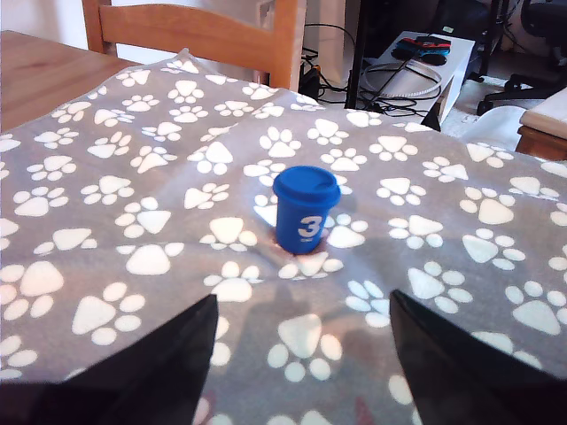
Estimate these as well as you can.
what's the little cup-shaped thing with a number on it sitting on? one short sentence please it's sitting on a grey cloth with white paw prints.
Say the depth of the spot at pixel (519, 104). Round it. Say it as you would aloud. one hundred seventy-nine centimetres
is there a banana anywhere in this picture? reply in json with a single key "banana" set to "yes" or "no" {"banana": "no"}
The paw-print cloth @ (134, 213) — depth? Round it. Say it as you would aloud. twenty-five centimetres
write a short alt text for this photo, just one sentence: a small blue cup-shaped object marked with a 3 stands on a grey paw-print cloth, with dark gripper fingers in the foreground.
